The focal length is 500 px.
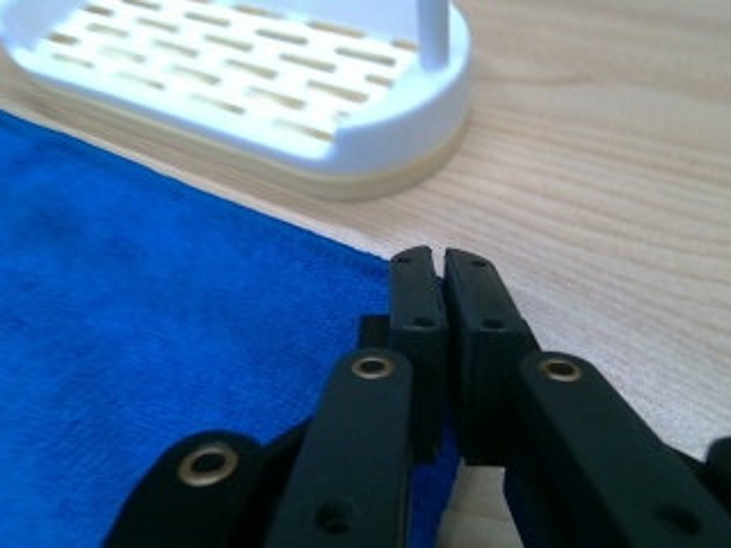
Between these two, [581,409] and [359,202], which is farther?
[359,202]

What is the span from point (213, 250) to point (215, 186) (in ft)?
0.084

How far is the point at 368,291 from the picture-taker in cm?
10.9

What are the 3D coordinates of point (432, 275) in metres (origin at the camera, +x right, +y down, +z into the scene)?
(0.013, 0.000, 0.093)

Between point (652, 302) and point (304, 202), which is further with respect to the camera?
point (304, 202)

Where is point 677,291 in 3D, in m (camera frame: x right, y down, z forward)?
(0.073, 0.004, 0.112)

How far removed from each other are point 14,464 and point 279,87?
0.116 metres

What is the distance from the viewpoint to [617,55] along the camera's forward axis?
154 millimetres

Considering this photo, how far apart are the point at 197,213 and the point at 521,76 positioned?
0.353ft

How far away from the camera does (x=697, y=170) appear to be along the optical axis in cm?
12.8

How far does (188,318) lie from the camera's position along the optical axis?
124 millimetres

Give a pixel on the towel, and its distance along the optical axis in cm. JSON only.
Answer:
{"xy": [85, 300], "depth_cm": 13.1}

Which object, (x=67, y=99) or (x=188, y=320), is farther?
(x=67, y=99)

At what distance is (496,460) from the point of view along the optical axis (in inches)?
3.06

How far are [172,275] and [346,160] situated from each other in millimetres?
54

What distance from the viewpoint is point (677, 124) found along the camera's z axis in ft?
0.448

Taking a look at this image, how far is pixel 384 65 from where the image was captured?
148mm

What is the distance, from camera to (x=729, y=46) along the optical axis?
0.149 metres
